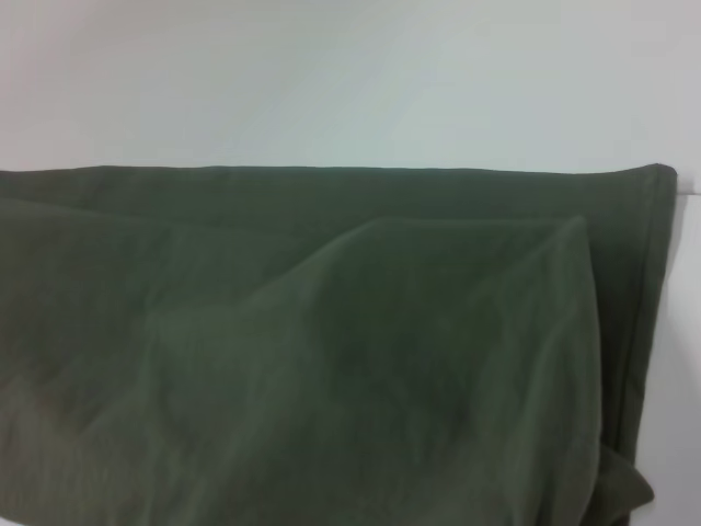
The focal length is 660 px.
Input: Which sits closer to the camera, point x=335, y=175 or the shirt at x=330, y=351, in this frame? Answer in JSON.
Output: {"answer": "shirt at x=330, y=351"}
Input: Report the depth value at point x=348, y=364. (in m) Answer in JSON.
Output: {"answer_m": 0.315}
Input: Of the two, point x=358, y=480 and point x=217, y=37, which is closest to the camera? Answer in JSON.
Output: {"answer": "point x=358, y=480"}
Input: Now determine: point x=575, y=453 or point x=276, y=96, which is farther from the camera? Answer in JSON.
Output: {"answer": "point x=276, y=96"}
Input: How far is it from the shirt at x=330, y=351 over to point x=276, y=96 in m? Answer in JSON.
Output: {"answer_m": 0.264}
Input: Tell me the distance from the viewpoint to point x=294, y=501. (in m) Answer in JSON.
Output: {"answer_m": 0.282}
